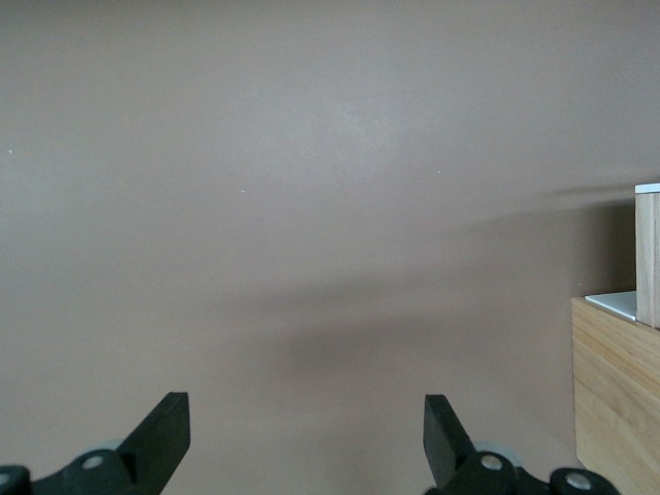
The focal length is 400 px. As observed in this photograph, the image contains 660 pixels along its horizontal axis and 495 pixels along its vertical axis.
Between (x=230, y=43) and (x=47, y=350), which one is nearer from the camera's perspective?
(x=230, y=43)

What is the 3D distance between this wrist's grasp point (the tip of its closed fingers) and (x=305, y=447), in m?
0.525

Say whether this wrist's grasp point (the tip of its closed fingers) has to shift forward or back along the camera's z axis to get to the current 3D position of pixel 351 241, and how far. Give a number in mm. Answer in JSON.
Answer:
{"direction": "forward", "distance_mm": 409}

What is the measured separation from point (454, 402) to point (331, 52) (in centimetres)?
53.6

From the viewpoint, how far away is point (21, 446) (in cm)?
63.3

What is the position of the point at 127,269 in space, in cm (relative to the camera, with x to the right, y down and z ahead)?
(-30.5, 2.6, 58.9)

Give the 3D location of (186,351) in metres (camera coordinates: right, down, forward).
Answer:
(-0.224, 0.151, 0.607)

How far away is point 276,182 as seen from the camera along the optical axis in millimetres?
562

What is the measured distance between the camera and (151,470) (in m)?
0.120

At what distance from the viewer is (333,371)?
1.984 ft

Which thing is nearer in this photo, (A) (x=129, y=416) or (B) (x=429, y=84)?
(B) (x=429, y=84)

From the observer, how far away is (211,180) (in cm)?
56.4

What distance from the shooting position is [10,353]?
2.005 feet

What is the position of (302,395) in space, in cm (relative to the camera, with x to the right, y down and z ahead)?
(-4.7, 22.0, 61.3)

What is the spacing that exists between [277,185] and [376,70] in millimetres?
204

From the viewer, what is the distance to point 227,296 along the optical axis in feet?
1.940

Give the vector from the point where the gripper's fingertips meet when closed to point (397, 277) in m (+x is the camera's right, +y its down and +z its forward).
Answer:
(0.103, -0.025, 0.415)

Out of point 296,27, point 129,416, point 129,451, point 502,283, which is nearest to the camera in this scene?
point 129,451

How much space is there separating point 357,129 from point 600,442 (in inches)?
21.43

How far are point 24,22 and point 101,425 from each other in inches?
23.42

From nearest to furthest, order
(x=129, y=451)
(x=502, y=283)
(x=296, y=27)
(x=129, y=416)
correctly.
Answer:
(x=129, y=451)
(x=296, y=27)
(x=502, y=283)
(x=129, y=416)

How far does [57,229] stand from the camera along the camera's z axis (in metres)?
0.581

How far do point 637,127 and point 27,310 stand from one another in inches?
36.11

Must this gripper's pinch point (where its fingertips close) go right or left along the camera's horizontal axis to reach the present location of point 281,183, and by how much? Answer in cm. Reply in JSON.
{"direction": "left", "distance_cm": 6.3}

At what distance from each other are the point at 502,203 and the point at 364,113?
230 millimetres

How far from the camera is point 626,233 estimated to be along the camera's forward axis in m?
0.561

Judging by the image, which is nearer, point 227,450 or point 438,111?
point 438,111
